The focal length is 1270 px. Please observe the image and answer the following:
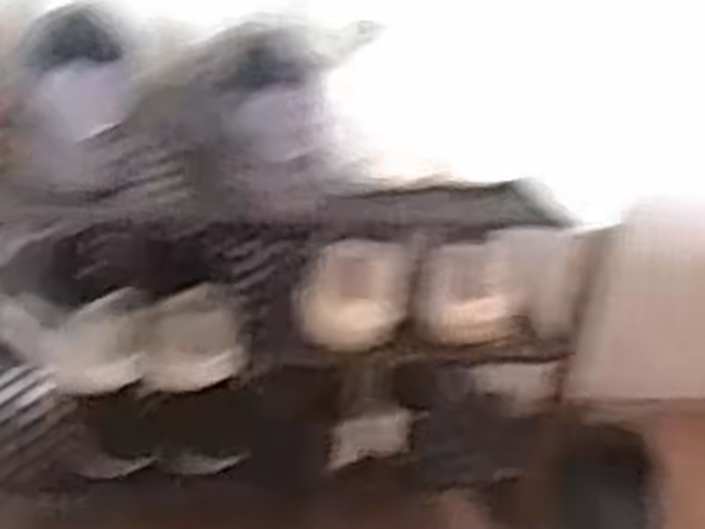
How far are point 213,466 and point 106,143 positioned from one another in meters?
0.412

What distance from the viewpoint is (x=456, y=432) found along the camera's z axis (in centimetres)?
146.7

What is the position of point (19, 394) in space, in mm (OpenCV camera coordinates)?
(-368, 144, 1386)

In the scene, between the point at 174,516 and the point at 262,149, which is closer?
the point at 262,149

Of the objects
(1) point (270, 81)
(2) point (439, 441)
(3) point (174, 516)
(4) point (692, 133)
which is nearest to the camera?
(1) point (270, 81)

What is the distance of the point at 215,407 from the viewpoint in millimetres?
1344

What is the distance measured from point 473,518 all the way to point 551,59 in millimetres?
581

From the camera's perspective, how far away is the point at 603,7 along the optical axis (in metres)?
1.622

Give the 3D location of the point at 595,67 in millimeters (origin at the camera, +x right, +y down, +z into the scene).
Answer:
(308, -251, 1639)

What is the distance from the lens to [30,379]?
1400mm

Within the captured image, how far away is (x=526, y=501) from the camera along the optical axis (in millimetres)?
1469

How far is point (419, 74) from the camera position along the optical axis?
154.9 centimetres

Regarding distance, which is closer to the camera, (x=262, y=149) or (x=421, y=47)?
(x=262, y=149)

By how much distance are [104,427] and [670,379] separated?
2.676 ft

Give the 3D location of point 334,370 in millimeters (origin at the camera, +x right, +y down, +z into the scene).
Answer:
(-20, 113, 1360)

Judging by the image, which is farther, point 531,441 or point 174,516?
point 531,441

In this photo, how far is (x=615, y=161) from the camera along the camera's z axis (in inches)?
65.56

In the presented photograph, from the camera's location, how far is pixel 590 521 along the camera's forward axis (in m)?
1.474

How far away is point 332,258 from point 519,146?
1.536 ft

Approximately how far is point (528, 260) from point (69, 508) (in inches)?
20.70

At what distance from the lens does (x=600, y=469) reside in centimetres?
148.6

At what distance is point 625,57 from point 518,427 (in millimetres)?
502

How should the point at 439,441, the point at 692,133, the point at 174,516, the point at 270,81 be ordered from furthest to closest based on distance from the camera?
the point at 692,133 → the point at 439,441 → the point at 174,516 → the point at 270,81
